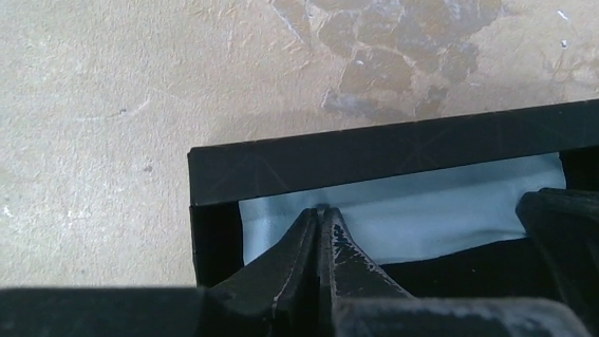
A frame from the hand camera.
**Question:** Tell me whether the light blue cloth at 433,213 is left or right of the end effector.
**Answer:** right

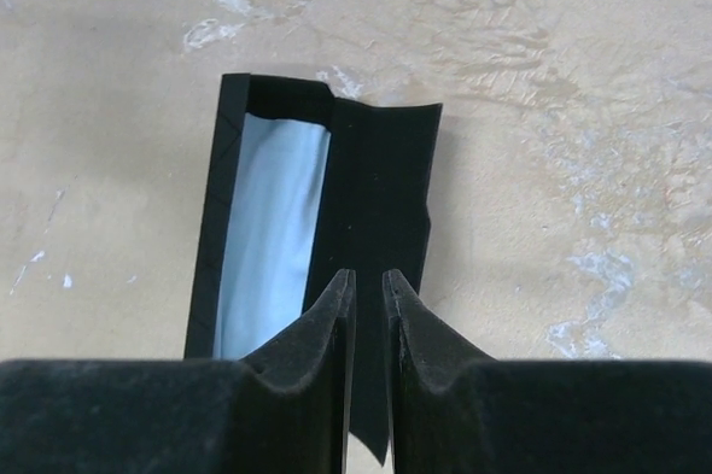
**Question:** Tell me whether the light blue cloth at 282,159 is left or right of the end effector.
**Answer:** left

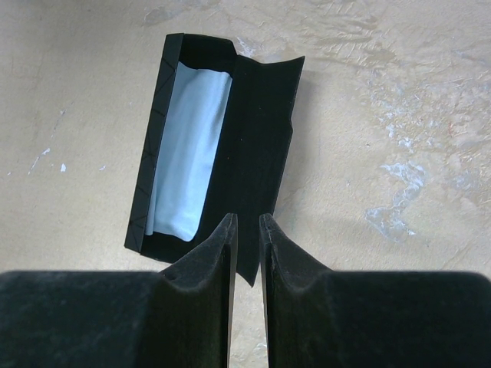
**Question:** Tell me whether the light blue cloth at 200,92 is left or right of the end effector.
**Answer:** left

